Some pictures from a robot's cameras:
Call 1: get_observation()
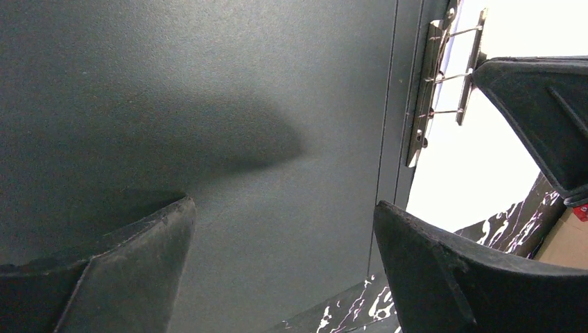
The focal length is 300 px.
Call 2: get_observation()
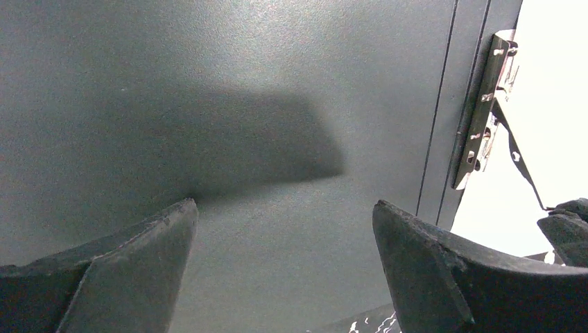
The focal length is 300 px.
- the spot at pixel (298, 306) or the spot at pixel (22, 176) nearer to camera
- The spot at pixel (22, 176)
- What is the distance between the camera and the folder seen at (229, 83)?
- 12.8 centimetres
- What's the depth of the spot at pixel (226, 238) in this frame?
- 16.7 centimetres
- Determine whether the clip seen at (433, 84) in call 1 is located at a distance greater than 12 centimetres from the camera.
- Yes
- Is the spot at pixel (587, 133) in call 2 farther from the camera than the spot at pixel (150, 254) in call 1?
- Yes
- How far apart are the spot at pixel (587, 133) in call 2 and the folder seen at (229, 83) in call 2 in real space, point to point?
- 25.5 centimetres
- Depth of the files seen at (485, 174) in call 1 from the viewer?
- 28.2 centimetres
